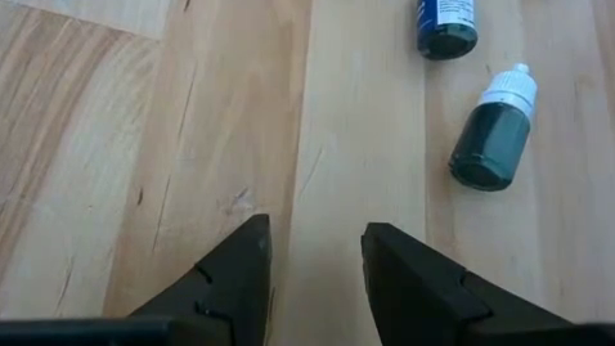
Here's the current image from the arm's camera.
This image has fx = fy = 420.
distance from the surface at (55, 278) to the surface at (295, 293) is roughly 2.3 inches
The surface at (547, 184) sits 6.1 inches from the camera.
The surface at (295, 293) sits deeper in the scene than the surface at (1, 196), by 0.8 inches.
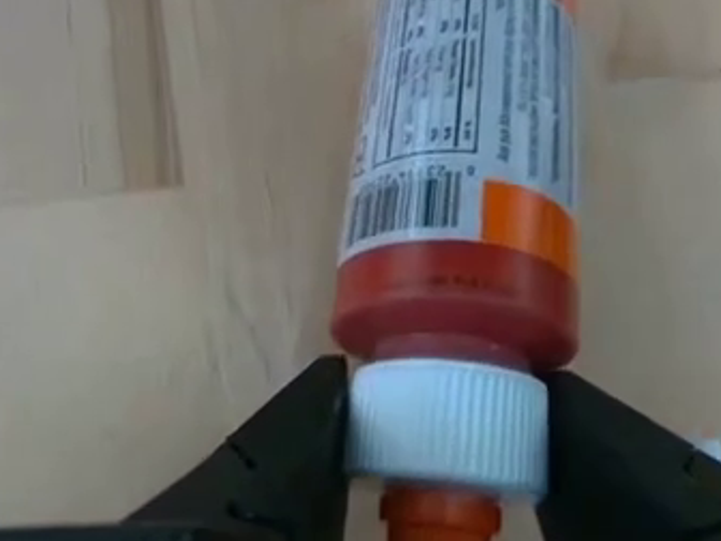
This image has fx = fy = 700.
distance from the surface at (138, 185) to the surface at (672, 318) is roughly 4.0 inches
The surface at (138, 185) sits 4.9 inches from the camera.
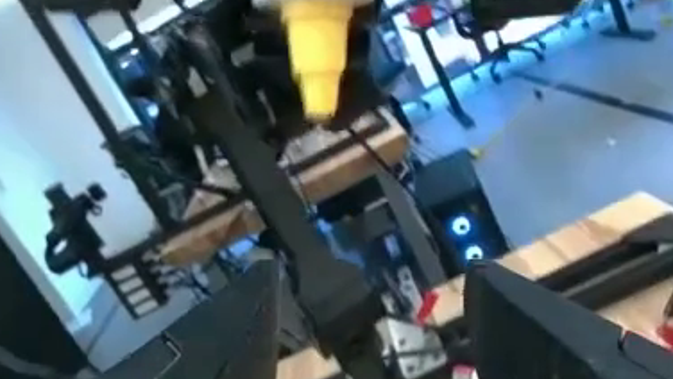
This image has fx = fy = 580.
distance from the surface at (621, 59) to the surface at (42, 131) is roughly 146.5 inches
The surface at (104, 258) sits 69.5 inches from the camera.
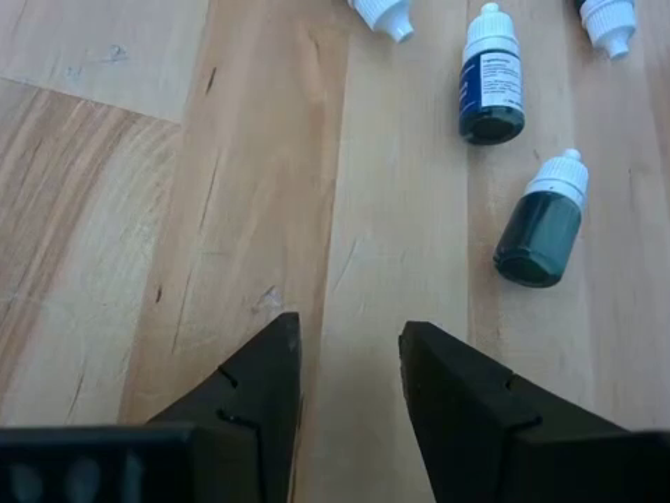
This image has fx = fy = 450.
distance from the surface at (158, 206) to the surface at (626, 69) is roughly 7.6 inches
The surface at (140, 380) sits 3.8 inches from the camera.
